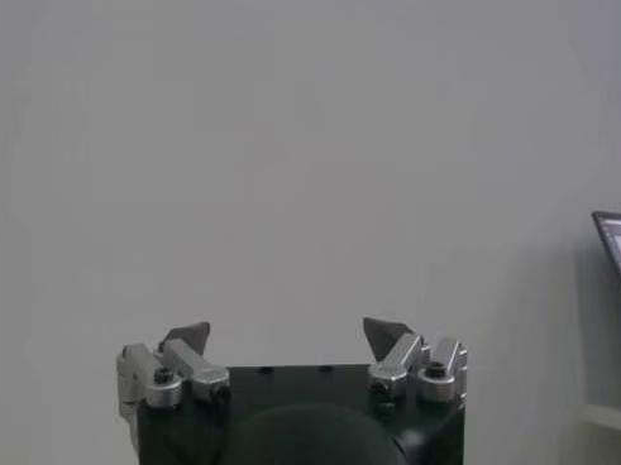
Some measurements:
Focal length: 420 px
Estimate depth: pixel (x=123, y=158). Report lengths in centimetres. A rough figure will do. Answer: approx. 53 centimetres
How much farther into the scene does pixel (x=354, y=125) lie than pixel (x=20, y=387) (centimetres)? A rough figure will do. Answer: approx. 15 centimetres
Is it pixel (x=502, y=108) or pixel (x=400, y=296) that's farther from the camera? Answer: pixel (x=502, y=108)
